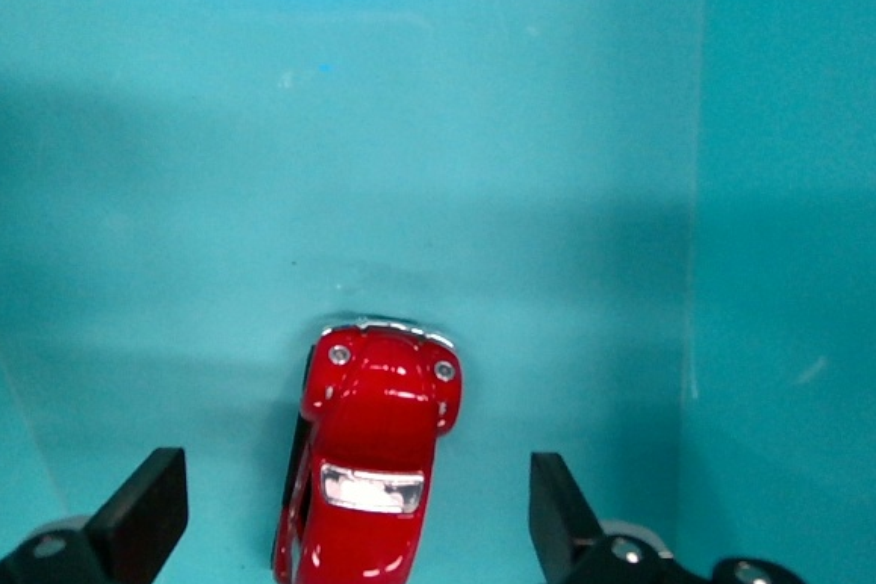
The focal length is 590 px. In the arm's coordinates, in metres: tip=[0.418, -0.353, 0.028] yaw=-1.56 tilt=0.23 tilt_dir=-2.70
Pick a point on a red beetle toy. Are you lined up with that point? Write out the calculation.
Red beetle toy: pixel (365, 490)
Going straight down, the gripper lands at: (363, 465)
Gap right in the picture ≈ 0.000 m
Gap up in the picture ≈ -0.007 m
Picture right, in the arm's axes = (cos(yaw), sin(yaw)) = (cos(-1.56), sin(-1.56)) = (0.011, -1.000)
Picture up, in the arm's axes = (-sin(yaw), cos(yaw)) = (1.000, 0.011)
Move = gap right * picture right + gap up * picture up = 0.000 * (0.011, -1.000) + (-0.007) * (1.000, 0.011) = (-0.007, 0.000) m
New position = tip + move = (0.418, -0.353) + (-0.007, 0.000) = (0.411, -0.353) m
Length of the move = sqrt((-0.007)^2 + 0.000^2) = 0.007 m
Lined up (within 0.02 m)? 0.007 < 0.02, so yes
